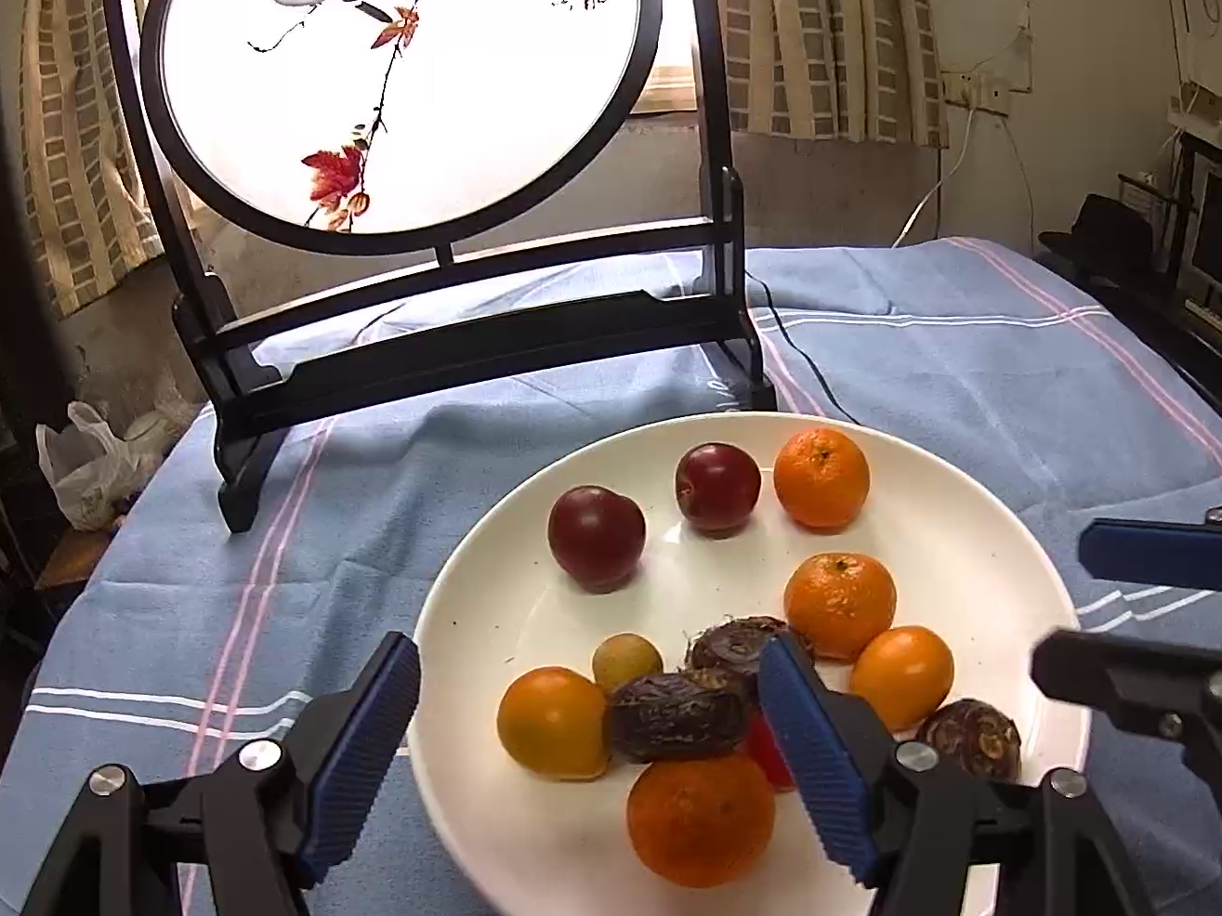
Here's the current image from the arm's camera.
Would the small red tomato at (716, 478) have a bigger row number than the dark brown fruit at (975, 735) in an image array where row 0 is the top? No.
From which side of the photo should a sideways-moving cover start so that the small red tomato at (716, 478) stays visible longer than the dark brown fruit at (975, 735), right or left? Right.
If a zoomed-in crop is centered on the dark brown fruit at (975, 735) and I want it on the small red tomato at (716, 478) instead, which way do I slide the crop, right or left? Left.
